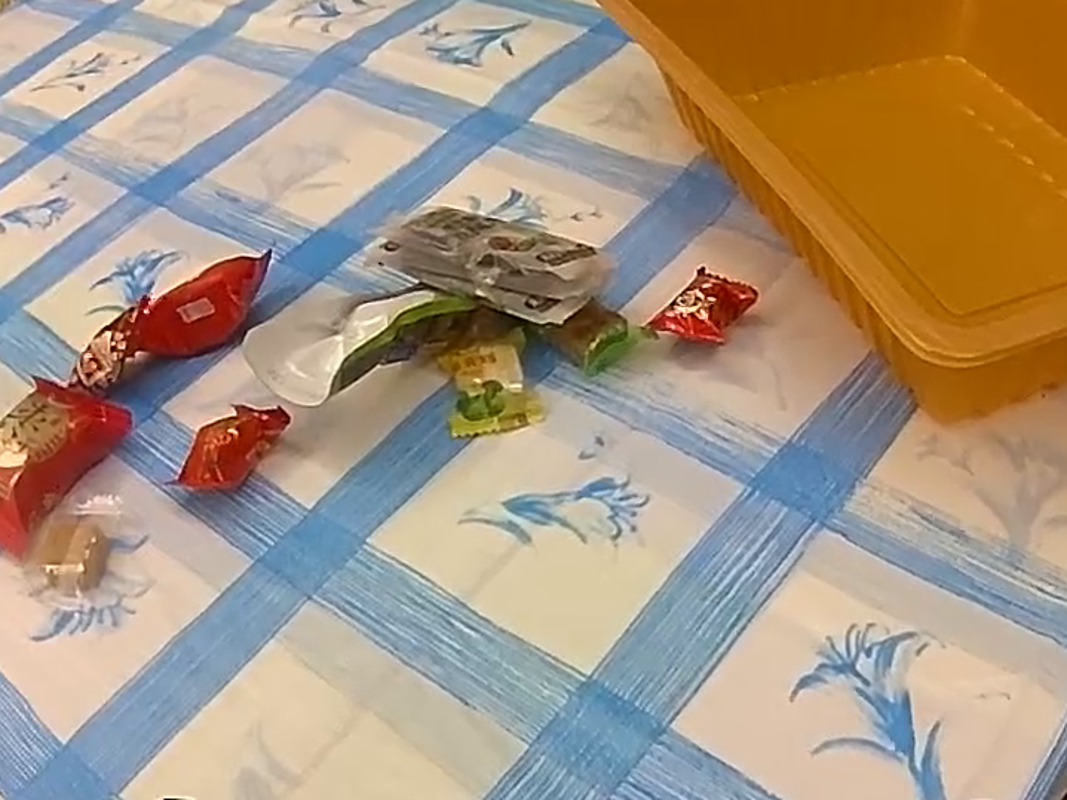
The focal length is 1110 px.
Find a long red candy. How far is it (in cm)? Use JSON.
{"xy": [177, 315], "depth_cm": 40.2}
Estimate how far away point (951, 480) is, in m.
0.344
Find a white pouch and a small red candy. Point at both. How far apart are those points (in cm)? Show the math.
White pouch: at (322, 352), depth ≈ 37.1 cm
Small red candy: at (233, 444), depth ≈ 36.0 cm
Offset in the image plane ≈ 4.3 cm
Depth offset = 37.1 - 36.0 = 1.1 cm
Distance = √(offset in the image plane² + depth offset²) = √(4.3² + 1.1²) = 4.4 cm
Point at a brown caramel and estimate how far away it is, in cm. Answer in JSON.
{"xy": [70, 555], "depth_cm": 34.5}
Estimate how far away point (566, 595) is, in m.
0.332
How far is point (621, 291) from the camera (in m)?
0.415
